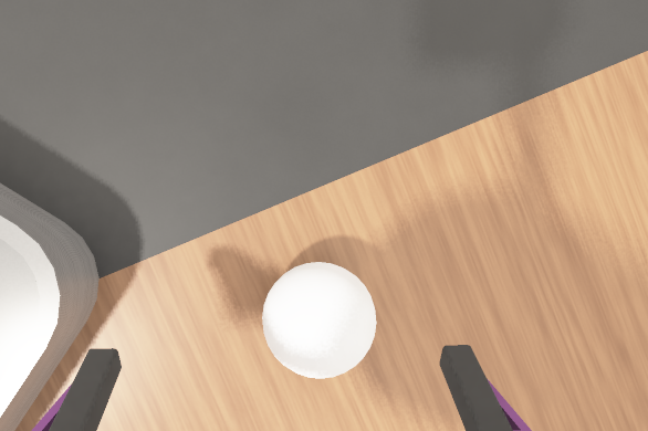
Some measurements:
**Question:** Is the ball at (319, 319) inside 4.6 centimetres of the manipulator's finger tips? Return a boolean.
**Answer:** true

